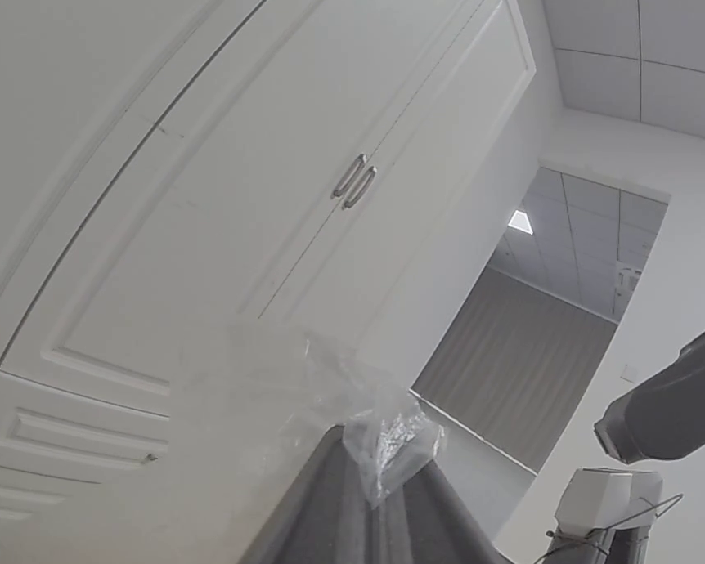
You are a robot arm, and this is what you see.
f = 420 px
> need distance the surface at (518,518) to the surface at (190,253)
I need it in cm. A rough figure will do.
223 centimeters.
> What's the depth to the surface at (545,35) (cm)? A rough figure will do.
222 centimeters.
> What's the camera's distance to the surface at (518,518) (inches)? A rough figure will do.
82 inches.
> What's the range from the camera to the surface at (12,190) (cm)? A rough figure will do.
45 centimeters.
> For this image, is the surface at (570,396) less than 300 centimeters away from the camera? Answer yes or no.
No.
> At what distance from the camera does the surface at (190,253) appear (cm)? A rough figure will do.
68 centimeters.
